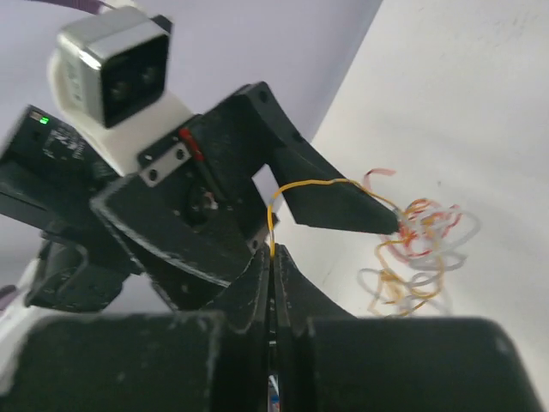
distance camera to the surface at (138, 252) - 0.152 m
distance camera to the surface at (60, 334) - 0.032 m
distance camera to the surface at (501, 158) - 0.369 m
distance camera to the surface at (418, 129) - 0.467 m
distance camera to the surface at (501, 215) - 0.356 m
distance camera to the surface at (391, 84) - 0.528 m
